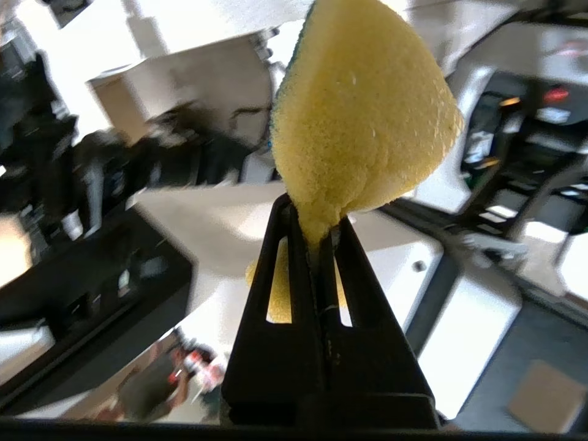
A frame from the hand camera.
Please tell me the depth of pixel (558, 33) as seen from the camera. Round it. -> 73 centimetres from the camera.
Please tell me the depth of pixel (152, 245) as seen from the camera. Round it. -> 26 centimetres from the camera.
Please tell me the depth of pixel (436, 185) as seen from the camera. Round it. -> 111 centimetres from the camera.
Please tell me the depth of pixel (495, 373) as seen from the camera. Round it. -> 35 centimetres from the camera.
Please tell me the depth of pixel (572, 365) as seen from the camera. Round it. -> 32 centimetres from the camera.
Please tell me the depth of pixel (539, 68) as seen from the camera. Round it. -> 78 centimetres from the camera.
